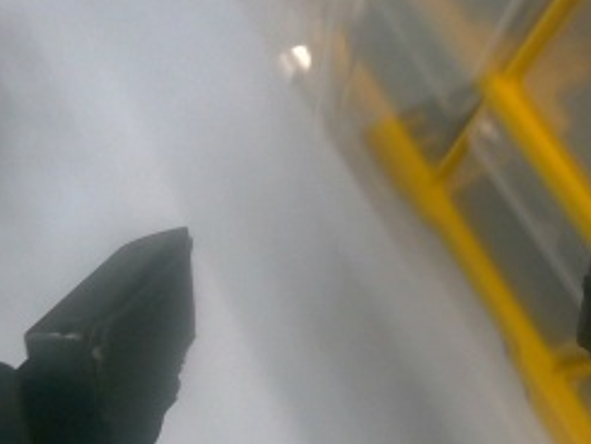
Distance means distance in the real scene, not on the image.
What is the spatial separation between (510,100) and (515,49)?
0.83 inches

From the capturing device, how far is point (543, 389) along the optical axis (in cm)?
25.7

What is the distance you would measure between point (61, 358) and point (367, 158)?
27.7 centimetres

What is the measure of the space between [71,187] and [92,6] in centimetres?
13.1

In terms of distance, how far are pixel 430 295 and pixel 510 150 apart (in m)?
0.110

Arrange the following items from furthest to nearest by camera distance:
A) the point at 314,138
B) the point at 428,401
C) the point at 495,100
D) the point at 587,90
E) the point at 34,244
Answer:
the point at 314,138 > the point at 34,244 > the point at 428,401 > the point at 495,100 > the point at 587,90

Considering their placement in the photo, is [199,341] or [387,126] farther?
[387,126]

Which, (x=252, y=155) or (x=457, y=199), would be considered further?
(x=252, y=155)

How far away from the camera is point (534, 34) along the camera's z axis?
7.18 inches

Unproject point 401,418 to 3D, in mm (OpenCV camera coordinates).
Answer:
(56, 104, 271)

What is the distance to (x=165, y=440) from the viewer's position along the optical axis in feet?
0.862

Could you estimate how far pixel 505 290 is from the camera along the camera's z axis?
27.3 centimetres

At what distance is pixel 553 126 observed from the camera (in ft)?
0.644

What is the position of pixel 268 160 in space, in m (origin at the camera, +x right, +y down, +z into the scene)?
(-0.015, -0.037, 0.322)

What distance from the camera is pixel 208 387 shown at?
0.273 metres

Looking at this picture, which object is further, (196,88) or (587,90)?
(196,88)

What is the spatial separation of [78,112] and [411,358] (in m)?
0.244

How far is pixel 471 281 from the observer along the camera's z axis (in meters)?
0.295

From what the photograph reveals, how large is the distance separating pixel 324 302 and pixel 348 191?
70 millimetres

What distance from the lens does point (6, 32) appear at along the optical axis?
345mm

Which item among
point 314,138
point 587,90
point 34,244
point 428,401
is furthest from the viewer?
point 314,138

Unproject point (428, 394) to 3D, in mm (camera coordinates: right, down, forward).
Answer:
(72, 93, 277)

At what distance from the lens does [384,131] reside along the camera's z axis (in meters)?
0.307
